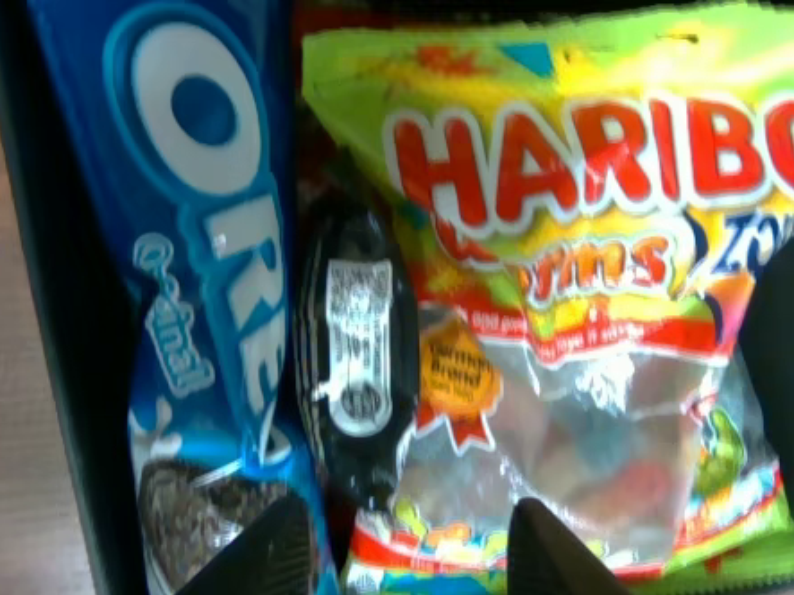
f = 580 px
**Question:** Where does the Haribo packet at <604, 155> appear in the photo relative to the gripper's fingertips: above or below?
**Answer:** above

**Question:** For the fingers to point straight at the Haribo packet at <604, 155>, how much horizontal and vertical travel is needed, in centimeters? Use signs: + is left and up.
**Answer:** -4.3, +5.0

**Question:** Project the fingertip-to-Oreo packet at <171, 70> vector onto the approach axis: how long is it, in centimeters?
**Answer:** 3.4

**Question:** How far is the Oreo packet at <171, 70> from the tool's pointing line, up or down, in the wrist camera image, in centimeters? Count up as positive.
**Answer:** +6.8

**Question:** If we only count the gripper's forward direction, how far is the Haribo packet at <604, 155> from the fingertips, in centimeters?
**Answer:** 5.5

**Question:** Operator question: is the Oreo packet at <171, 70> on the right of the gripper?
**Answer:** no

